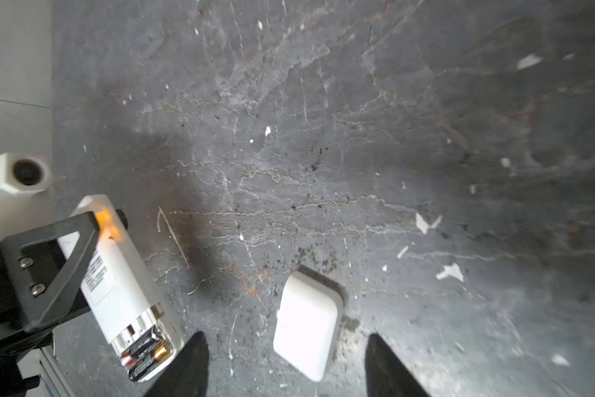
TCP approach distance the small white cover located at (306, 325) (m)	0.052
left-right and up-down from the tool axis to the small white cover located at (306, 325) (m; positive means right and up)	[0.013, -0.056]
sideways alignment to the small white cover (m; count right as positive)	0.013
